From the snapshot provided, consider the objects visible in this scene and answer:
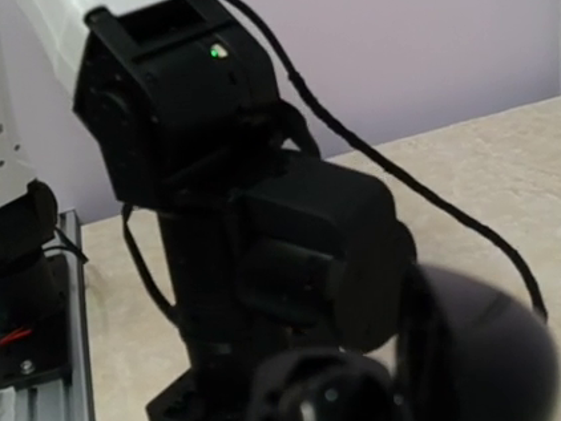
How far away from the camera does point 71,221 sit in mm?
804

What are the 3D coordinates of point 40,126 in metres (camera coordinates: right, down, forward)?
(-0.283, -0.097, 0.774)

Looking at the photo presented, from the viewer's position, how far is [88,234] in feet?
2.501

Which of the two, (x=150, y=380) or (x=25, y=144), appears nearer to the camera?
(x=150, y=380)

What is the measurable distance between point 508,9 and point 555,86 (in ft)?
0.513

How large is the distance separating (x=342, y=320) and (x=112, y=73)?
0.134 m

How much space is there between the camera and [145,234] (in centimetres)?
74.0

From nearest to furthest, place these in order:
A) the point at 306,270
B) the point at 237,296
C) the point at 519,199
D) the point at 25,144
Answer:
1. the point at 306,270
2. the point at 237,296
3. the point at 519,199
4. the point at 25,144

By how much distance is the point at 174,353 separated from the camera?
0.552 m

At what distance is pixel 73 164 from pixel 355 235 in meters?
0.622

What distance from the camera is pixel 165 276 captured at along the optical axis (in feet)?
2.160

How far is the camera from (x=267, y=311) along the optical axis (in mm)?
279

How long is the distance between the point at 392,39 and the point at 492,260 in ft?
1.226

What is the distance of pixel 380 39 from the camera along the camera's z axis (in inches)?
33.23

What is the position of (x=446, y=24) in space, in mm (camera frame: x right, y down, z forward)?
(219, -246, 863)

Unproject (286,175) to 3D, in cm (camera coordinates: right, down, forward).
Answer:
(0.2, -1.4, 28.2)

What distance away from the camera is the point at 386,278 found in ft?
0.906

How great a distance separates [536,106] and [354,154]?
0.269 m

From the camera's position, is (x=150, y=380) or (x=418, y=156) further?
(x=418, y=156)

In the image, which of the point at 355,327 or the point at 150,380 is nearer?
the point at 355,327

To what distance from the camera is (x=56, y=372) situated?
21.23 inches

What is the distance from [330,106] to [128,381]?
46.9 cm

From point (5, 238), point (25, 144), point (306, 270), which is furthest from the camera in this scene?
point (25, 144)
